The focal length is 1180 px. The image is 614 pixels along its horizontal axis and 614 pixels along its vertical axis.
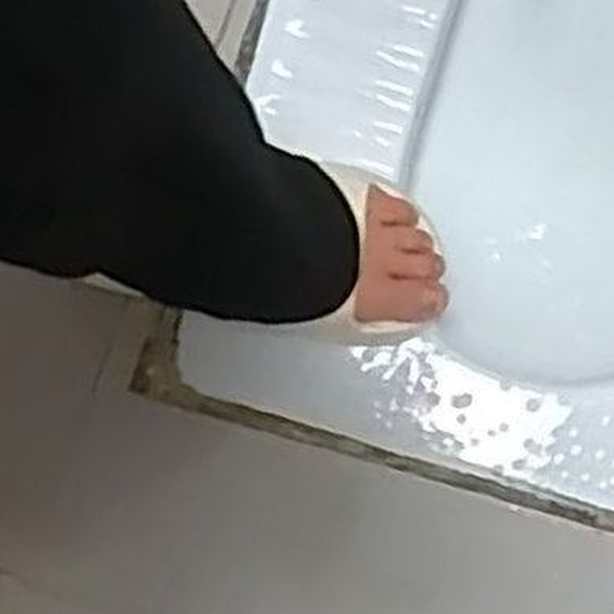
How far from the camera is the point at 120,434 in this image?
28.56 inches

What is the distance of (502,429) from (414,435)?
0.171 ft

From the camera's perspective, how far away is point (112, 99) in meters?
0.61

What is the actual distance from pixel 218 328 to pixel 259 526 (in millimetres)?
119

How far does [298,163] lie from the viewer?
689 millimetres

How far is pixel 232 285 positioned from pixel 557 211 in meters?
0.26

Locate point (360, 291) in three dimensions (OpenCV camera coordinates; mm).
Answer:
(32, -9, 697)

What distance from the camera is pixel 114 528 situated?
2.354 feet

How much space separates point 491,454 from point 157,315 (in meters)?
0.22

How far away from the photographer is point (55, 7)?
0.59 m

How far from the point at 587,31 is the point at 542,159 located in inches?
4.23

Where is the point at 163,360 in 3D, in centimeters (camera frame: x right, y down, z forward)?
(-8.5, 3.1, 73.2)

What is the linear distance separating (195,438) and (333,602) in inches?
4.87

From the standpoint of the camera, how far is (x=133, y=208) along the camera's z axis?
2.128 ft

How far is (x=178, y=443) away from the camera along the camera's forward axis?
72.5 centimetres

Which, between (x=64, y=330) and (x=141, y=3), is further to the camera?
(x=64, y=330)

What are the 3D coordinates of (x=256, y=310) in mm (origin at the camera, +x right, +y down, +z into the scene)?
(-28, 2, 684)

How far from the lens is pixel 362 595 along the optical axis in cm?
70.3

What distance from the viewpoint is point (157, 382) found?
2.401ft

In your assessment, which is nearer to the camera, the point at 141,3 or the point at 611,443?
the point at 141,3
